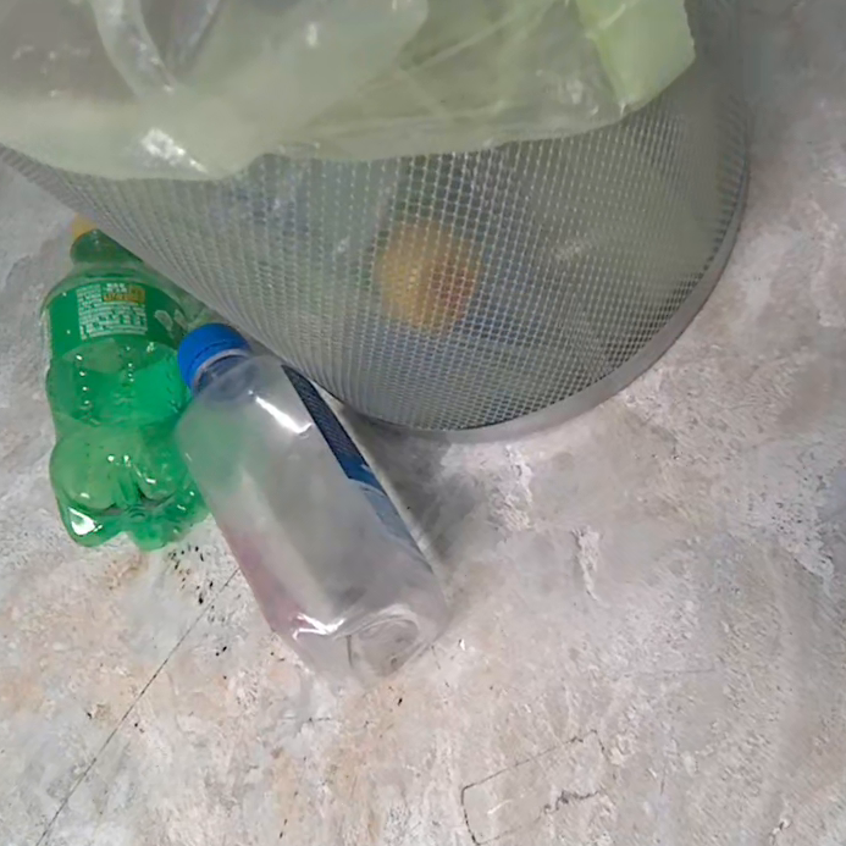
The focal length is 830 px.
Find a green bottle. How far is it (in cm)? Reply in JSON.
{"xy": [122, 318], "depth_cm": 35.4}
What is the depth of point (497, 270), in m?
0.233
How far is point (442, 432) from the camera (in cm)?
33.1
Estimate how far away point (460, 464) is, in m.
0.332
